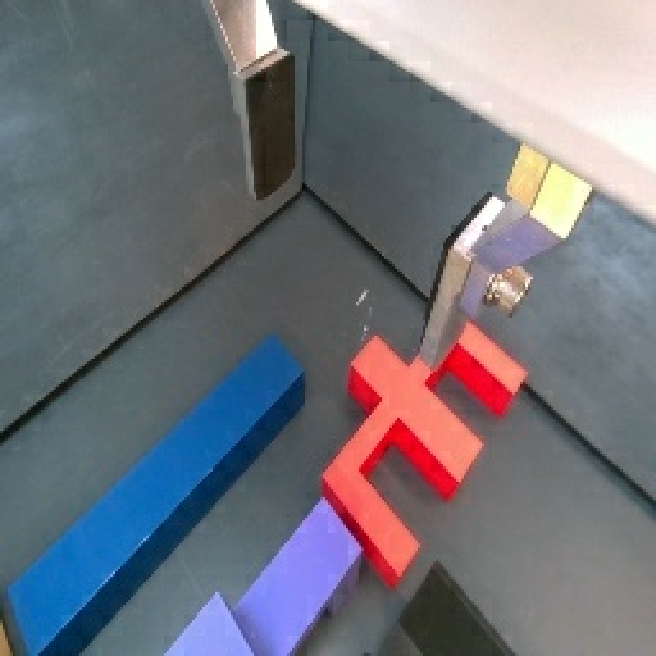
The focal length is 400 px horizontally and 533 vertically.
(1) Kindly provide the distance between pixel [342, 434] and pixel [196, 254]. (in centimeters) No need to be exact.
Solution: 19 cm
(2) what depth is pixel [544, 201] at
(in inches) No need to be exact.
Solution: 4 in
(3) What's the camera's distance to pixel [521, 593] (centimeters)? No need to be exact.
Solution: 26 cm
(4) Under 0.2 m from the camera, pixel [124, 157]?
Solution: no
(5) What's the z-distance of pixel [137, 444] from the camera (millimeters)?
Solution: 308 mm
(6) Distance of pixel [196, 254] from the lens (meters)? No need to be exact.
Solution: 0.38 m
